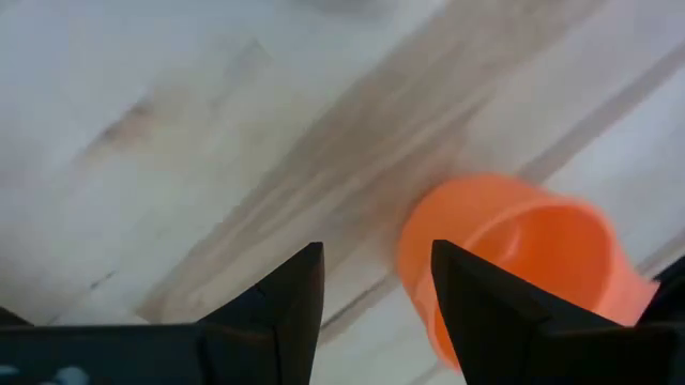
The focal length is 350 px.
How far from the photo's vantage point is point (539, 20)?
15.5cm

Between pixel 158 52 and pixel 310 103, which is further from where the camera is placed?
pixel 310 103

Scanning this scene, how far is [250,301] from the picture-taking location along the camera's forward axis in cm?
6.7

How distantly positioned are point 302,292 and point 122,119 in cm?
9.6

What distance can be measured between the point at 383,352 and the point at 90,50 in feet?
0.637

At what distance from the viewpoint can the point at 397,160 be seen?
159 mm

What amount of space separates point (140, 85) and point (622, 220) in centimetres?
27.5

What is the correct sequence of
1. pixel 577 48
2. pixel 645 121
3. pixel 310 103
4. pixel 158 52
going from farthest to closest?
pixel 645 121 → pixel 577 48 → pixel 310 103 → pixel 158 52

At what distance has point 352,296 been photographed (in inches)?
7.04

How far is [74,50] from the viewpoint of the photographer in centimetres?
10.9

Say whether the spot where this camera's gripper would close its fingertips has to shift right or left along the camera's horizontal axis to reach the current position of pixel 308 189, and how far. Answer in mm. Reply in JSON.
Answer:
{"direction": "left", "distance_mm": 26}

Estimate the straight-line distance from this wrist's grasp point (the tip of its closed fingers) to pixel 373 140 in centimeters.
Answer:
6.0

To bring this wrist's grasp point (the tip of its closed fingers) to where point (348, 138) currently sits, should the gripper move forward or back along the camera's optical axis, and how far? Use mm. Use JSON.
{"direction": "forward", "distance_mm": 38}

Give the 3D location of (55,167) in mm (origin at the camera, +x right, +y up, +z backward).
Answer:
(-101, 10, -119)

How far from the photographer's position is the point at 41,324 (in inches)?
5.38

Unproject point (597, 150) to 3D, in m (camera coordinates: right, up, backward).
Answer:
(0.142, 0.026, -0.193)

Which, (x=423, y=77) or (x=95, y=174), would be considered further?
(x=423, y=77)

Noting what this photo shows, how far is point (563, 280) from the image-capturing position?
0.561 ft

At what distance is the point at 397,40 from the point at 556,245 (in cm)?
12.6

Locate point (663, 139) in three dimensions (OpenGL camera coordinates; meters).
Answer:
(0.190, 0.034, -0.205)

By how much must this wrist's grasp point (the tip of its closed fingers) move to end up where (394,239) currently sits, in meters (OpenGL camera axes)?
(0.015, -0.002, -0.065)

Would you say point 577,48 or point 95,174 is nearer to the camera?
point 95,174

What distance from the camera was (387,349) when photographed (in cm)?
20.0

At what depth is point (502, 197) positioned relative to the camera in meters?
0.149

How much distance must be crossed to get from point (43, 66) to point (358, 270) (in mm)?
144

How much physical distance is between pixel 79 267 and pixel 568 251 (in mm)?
216

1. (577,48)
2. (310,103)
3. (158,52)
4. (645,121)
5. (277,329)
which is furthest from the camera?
(645,121)
